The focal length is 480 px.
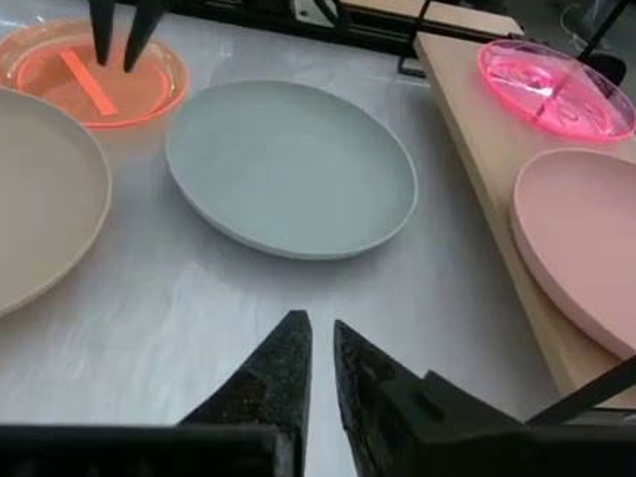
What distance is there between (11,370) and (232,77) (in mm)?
314

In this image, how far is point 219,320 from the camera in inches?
10.85

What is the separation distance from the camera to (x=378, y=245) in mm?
351

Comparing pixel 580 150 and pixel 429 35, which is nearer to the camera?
pixel 580 150

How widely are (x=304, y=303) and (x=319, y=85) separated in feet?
0.827

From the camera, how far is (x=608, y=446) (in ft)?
0.123

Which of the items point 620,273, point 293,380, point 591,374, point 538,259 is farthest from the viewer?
point 620,273

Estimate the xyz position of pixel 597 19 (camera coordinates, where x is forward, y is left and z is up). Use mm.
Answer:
(3116, -1694, 1338)

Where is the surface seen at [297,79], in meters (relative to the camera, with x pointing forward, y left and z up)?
(0.465, 0.021, 0.153)

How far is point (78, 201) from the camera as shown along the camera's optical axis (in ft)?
0.920

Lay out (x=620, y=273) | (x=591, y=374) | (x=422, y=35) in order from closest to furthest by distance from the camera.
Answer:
(x=591, y=374) < (x=620, y=273) < (x=422, y=35)

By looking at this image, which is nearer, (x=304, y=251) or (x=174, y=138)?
(x=304, y=251)

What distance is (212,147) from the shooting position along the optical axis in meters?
0.359

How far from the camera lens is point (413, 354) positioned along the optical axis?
300mm

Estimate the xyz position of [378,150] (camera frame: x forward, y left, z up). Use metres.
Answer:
(0.398, -0.048, 0.072)

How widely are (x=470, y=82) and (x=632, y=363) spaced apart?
0.302 m

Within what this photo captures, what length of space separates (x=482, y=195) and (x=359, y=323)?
0.139 meters

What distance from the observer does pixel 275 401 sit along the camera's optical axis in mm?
65

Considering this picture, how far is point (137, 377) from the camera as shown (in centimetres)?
24.0

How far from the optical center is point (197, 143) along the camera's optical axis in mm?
352

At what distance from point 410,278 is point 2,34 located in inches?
15.79

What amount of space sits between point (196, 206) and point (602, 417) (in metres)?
0.256

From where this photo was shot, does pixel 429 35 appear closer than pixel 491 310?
No
